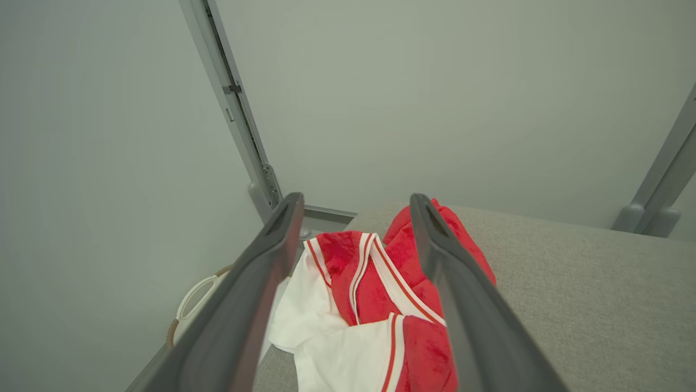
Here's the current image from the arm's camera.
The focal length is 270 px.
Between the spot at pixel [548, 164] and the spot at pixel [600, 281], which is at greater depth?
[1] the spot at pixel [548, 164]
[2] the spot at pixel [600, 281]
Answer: 1
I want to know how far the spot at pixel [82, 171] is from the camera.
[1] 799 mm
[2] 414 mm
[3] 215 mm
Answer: 2
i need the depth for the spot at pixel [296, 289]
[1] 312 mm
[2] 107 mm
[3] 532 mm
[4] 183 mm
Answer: 1
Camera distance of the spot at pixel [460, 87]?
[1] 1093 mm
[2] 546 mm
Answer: 2
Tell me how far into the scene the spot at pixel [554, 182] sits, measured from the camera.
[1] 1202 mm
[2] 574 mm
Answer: 2
